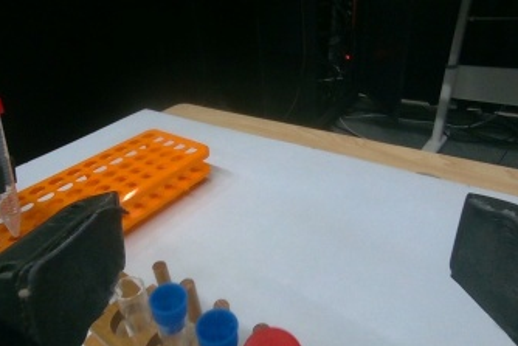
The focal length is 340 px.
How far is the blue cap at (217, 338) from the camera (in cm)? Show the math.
Real size ≈ 1.5 cm
Edge pixels: (197, 338), (238, 338)
Apparent size = 238 - 197 = 41 px
Distance = focal length * real size / apparent size = 340 * 1.5 / 41 = 12.4 cm
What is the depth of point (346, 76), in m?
1.978
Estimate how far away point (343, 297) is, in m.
0.279
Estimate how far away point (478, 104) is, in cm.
184.6
